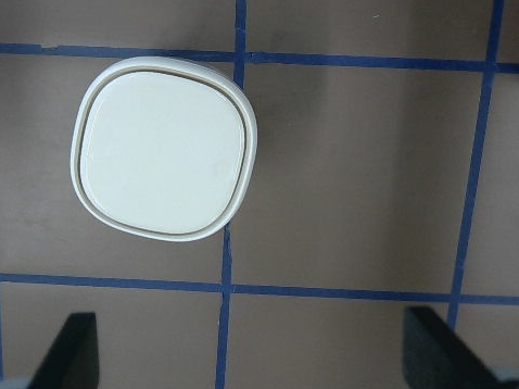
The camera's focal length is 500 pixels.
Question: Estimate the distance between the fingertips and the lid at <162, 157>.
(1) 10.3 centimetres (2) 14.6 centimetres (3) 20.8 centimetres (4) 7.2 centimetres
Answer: (3)

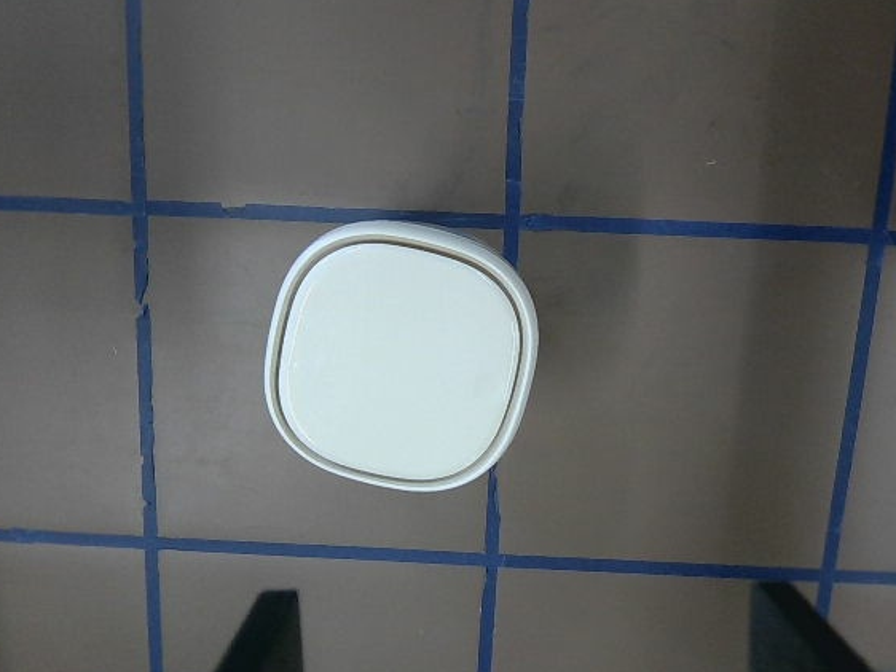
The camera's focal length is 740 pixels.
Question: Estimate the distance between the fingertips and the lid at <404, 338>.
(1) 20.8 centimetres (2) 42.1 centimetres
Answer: (1)

